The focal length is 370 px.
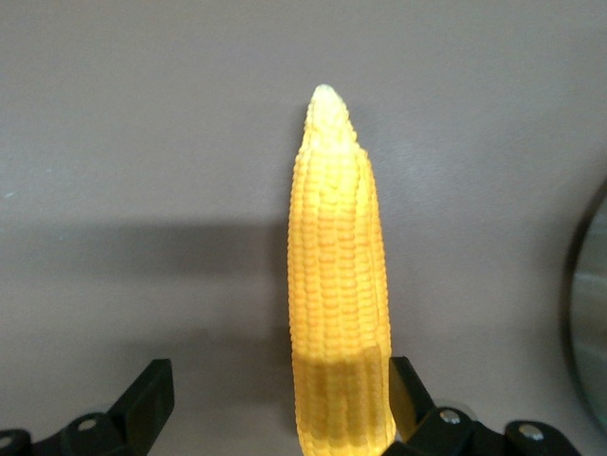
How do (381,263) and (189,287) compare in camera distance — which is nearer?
(381,263)

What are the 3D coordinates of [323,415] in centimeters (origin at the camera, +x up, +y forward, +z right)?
(-8.0, 15.7, 0.8)

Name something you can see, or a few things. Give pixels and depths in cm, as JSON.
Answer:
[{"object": "corn", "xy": [339, 285], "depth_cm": 15.5}]

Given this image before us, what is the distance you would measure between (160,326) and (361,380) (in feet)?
0.349

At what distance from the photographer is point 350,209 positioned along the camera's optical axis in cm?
15.6

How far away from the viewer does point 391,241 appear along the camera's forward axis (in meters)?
0.192

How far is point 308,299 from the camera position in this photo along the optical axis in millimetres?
158

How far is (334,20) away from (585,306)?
7.49 inches

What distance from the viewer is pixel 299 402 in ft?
0.538

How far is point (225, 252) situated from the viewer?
0.189 m

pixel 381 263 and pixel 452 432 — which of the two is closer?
pixel 452 432

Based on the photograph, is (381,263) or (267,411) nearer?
(381,263)

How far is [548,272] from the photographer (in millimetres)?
195

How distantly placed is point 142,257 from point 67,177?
5.6cm

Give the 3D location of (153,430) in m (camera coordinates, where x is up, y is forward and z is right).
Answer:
(-0.072, 0.130, -0.055)

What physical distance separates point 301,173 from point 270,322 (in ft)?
0.264

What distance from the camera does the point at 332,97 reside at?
0.167m

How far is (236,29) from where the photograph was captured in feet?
0.605
